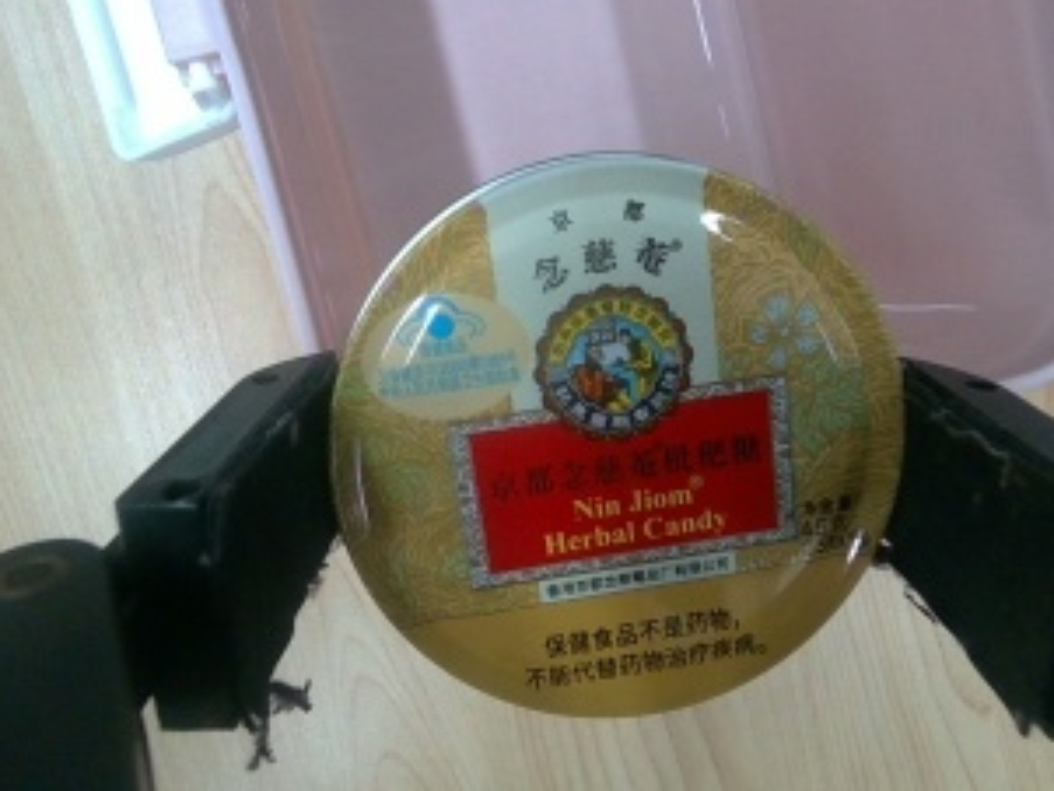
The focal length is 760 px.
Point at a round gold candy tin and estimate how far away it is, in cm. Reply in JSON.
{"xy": [618, 411], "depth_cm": 8.2}
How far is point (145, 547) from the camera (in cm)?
6.5
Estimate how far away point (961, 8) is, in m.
0.167
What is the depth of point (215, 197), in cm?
24.6
